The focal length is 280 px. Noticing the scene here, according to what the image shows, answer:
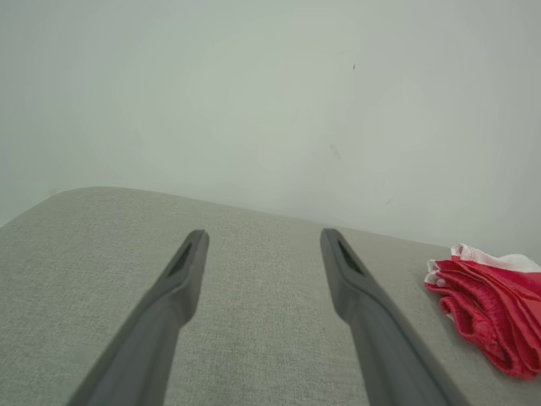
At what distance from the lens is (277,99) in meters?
0.539

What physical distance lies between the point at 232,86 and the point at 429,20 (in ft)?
1.209

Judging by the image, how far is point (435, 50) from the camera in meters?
0.508

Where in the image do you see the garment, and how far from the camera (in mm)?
[509, 311], 245 mm

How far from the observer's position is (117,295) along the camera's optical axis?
0.774 ft

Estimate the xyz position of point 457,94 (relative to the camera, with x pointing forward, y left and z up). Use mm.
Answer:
(544, -359, 210)

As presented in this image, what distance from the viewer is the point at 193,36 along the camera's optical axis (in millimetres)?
488

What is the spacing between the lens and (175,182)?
617 mm

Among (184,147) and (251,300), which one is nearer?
(251,300)

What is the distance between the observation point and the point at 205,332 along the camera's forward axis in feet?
0.729

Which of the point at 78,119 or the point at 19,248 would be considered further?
the point at 78,119

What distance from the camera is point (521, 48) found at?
20.02 inches

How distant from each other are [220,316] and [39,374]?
127 millimetres

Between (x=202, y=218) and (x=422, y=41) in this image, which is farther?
(x=422, y=41)

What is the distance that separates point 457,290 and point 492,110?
0.462 meters

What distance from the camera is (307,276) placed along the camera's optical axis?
30.6 cm

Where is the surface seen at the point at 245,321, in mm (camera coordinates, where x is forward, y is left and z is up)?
(238, 22, -100)

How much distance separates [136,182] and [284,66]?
0.405 metres
